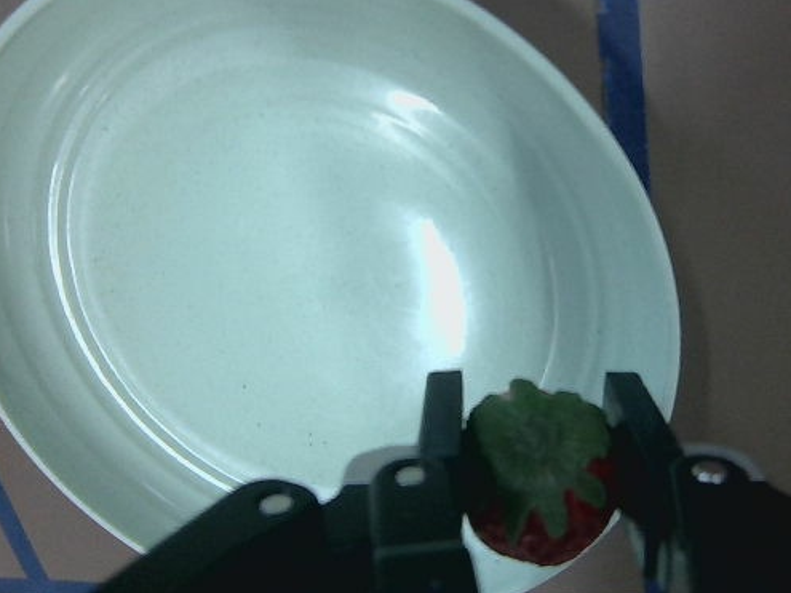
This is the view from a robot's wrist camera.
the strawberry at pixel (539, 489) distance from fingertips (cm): 2.7
